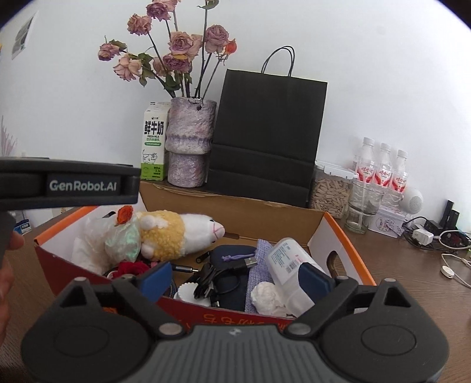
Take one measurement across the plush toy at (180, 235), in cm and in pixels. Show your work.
Actual size ≈ 4.8 cm
Opposite edges: (179, 214), (182, 255)
Size in the image = √((182 − 179)² + (255 − 214)²) = 41 px
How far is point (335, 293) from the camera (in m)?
0.075
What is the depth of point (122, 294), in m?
0.071
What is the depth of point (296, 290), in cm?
16.2
